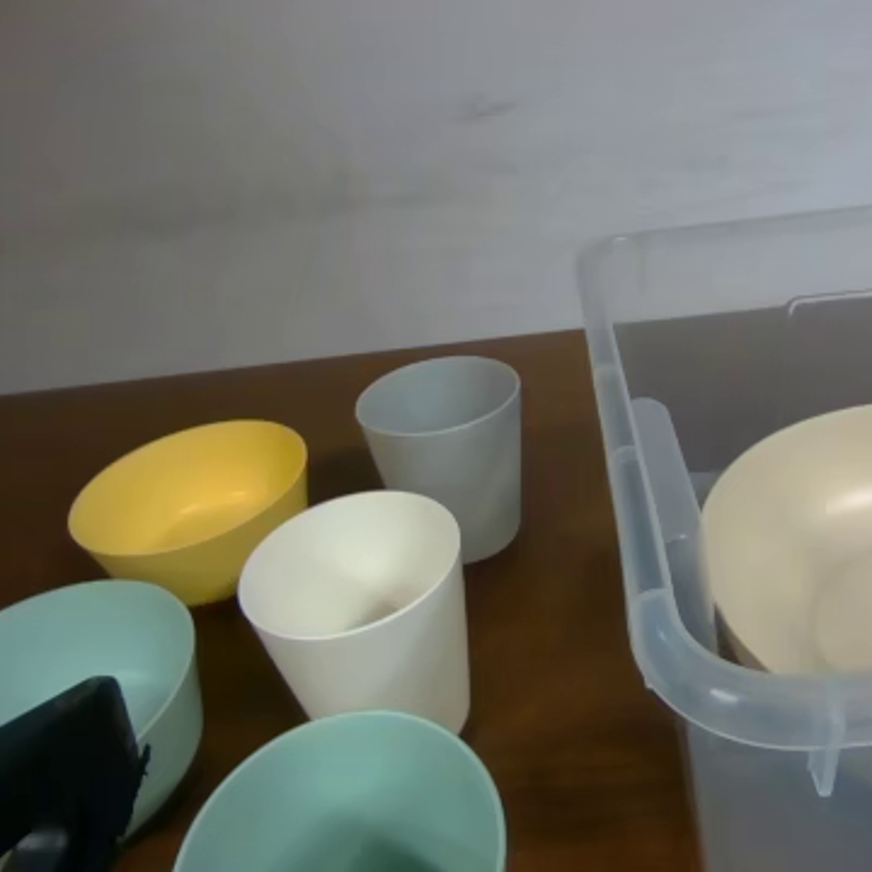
Prompt: Does moving the yellow bowl at (173, 512) to the image centre require decreasing its x-coordinate?
1. yes
2. no
Response: 2

Prompt: Tearing strips off a print of this image starting at its top, which of the green cup at (362, 795) or the cream-white cup at (352, 577) is torn away first?
1. the green cup
2. the cream-white cup
Response: 2

